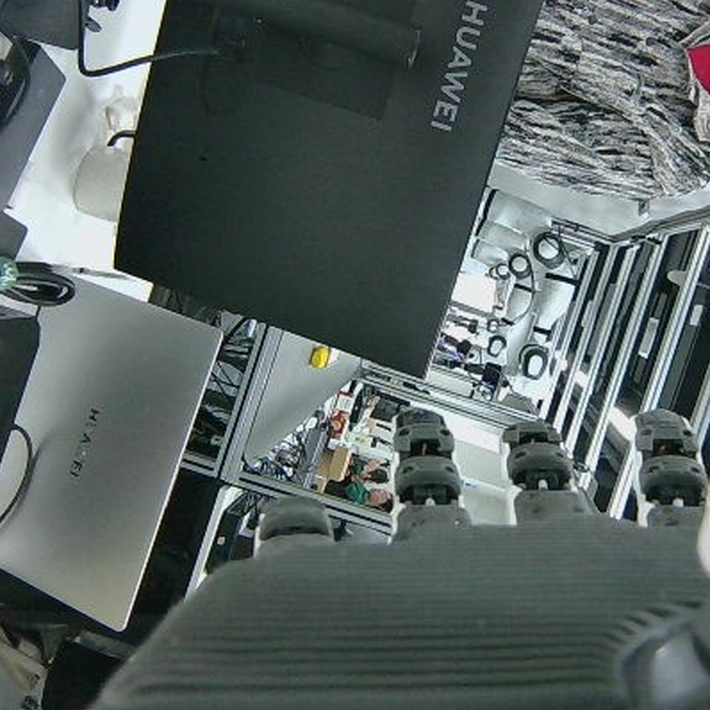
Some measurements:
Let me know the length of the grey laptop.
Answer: 30.9 cm end to end.
